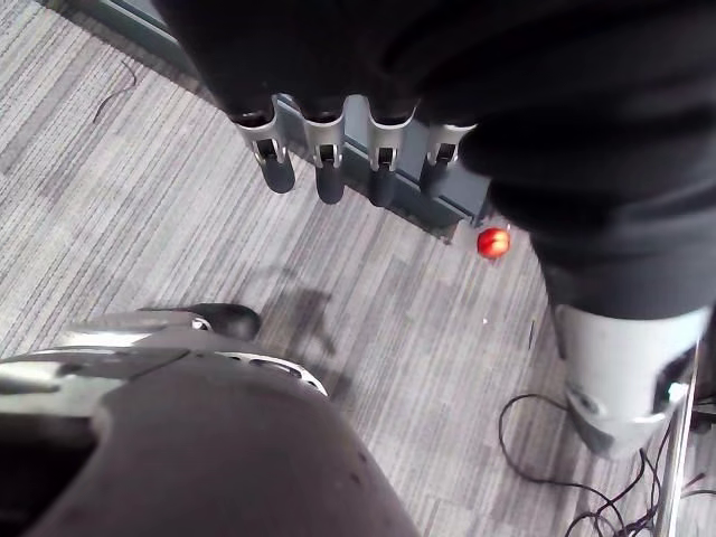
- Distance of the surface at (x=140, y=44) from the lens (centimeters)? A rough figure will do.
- 59 centimeters.
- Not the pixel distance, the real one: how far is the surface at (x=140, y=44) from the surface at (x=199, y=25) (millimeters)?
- 737 millimeters.
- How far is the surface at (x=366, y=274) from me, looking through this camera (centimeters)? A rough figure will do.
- 68 centimeters.
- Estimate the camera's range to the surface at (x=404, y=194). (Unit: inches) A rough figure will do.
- 25 inches.
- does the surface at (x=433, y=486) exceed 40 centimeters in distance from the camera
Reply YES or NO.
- YES.
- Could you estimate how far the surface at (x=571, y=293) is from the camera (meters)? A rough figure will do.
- 0.09 meters.
